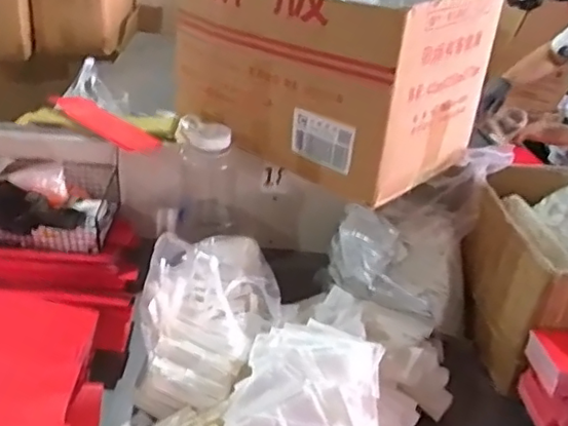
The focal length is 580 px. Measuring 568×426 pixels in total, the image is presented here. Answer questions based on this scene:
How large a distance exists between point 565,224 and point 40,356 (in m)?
0.778

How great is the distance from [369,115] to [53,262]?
0.513m

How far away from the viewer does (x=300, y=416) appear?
662 mm

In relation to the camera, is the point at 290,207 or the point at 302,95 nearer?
the point at 302,95

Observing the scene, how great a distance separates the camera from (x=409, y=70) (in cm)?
80.2

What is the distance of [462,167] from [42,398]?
0.726 metres

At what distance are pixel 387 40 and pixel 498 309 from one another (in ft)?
1.320

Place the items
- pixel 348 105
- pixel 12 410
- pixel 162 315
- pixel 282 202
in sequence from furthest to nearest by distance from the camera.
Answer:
1. pixel 282 202
2. pixel 348 105
3. pixel 162 315
4. pixel 12 410

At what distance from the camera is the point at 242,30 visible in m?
0.891

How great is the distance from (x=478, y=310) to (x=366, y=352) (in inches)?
11.45

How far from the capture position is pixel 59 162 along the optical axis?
3.307 ft

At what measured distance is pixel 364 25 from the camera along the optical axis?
2.555 ft

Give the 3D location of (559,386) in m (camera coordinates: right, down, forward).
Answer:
(0.302, 0.193, 0.756)

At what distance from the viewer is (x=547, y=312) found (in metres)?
0.808

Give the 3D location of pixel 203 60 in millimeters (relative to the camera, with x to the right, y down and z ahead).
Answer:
(-139, -265, 987)

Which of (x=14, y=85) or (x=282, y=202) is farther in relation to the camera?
(x=14, y=85)

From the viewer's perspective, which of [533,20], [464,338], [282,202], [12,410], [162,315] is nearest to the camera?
[12,410]

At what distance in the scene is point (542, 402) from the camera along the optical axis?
2.605 feet

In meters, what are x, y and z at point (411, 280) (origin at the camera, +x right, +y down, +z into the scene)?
(0.186, 0.100, 0.962)

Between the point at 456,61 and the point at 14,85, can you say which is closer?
the point at 456,61

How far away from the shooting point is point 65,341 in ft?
2.429

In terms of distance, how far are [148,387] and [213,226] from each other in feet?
1.177

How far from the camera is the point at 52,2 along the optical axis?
1886mm
